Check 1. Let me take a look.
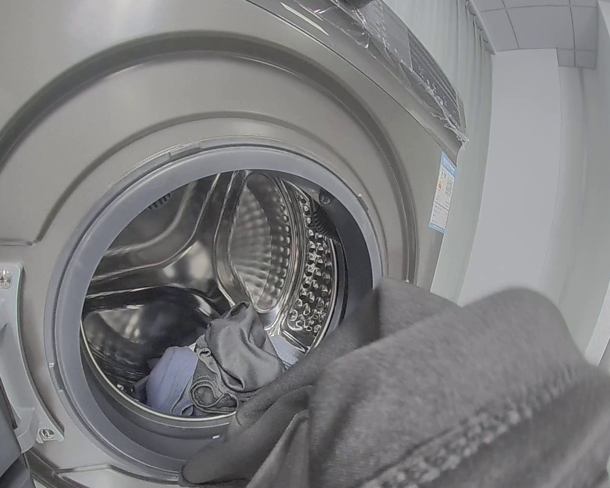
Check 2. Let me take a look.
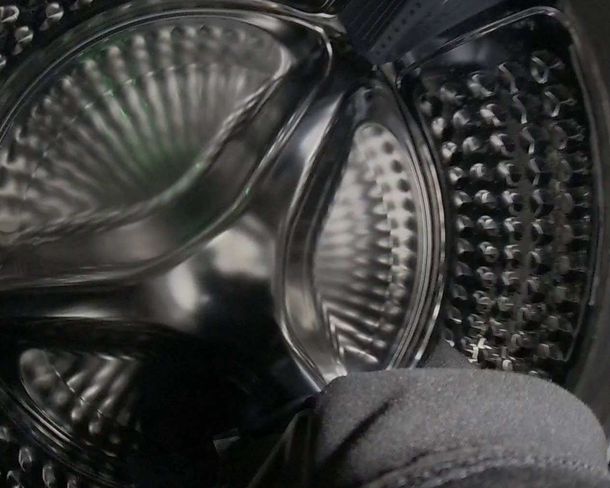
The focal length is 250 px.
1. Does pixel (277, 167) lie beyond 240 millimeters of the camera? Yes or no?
no
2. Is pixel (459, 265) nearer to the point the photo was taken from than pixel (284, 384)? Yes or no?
no
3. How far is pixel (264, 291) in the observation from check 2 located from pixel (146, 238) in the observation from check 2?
88 millimeters
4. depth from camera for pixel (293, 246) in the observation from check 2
184 millimeters
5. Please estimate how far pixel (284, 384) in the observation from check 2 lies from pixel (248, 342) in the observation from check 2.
47 millimeters
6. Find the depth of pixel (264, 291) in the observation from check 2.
175 millimeters
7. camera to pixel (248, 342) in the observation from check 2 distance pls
177 millimeters
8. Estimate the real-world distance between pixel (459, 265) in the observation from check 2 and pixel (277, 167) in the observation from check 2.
222 millimeters
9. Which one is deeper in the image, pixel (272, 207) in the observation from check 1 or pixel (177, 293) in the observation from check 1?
pixel (272, 207) in the observation from check 1
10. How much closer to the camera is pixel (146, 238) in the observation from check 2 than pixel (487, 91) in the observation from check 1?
1840 millimeters
